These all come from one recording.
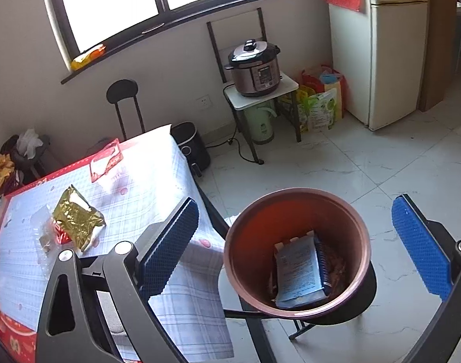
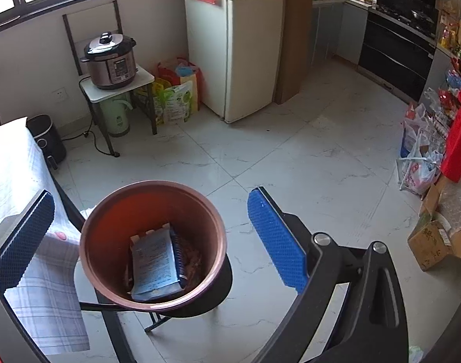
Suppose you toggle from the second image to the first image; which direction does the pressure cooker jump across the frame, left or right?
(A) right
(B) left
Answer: A
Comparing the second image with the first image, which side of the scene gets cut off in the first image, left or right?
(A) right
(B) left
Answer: A
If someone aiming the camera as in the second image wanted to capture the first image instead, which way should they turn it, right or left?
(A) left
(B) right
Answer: A
